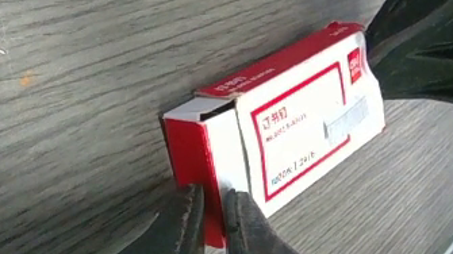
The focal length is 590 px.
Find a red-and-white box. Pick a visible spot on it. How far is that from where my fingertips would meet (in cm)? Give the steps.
Where the fingertips would meet: pixel (211, 203), depth ~ 14.9 cm
Red-and-white box: pixel (275, 123), depth ~ 15.9 cm
Ahead = object depth - fingertip depth = 15.9 - 14.9 = 1.0 cm
Right of the fingertips ~ 1.7 cm
Down from the fingertips ~ -2.1 cm
Distance = sqrt(ahead**2 + right**2 + down**2) = sqrt(1.0**2 + 1.7**2 + (-2.1)**2) = 2.9 cm
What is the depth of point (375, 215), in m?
0.245
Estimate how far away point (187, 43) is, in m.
0.152
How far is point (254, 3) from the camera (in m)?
0.171
